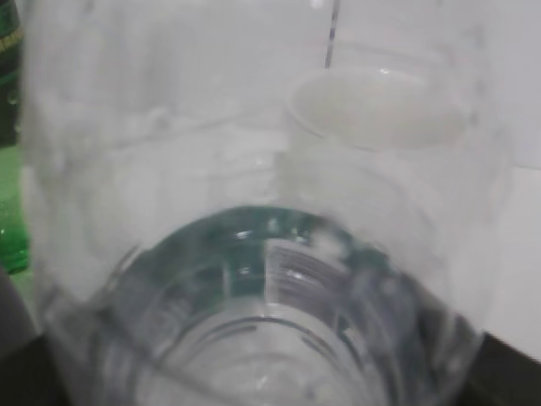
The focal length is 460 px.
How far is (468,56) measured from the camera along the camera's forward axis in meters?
0.28

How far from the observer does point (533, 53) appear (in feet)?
0.87

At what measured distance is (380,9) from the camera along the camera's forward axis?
0.28 metres

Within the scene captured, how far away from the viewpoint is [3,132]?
0.611ft

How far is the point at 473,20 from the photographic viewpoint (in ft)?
0.86

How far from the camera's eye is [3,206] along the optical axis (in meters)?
0.20

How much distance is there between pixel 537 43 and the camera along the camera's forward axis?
260 mm

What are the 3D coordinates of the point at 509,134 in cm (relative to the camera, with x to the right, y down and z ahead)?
(14.9, -4.2, 29.0)

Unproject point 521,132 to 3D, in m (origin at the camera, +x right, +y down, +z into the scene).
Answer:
(0.155, -0.044, 0.287)

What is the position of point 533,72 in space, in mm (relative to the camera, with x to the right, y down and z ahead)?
(152, -76, 270)

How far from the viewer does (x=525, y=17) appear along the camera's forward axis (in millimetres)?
254

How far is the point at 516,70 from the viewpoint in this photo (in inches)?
10.70
